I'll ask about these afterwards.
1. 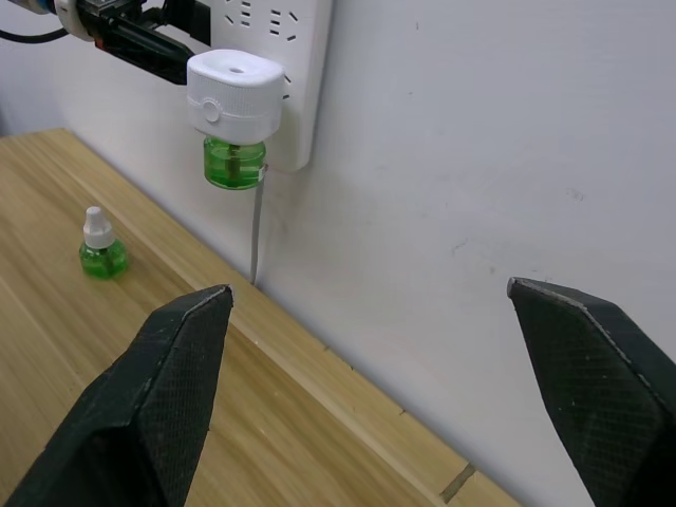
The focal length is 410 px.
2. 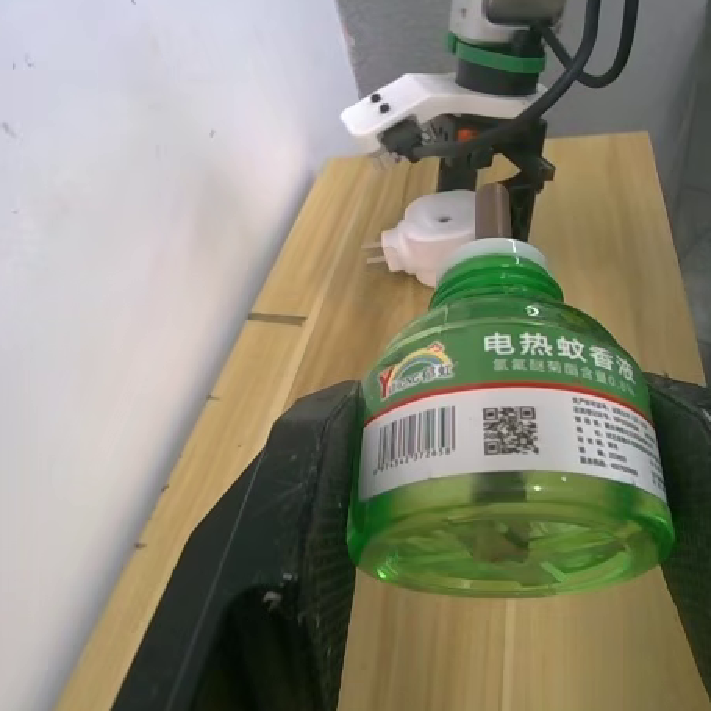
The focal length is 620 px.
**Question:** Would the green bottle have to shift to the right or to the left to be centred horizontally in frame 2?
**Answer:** left

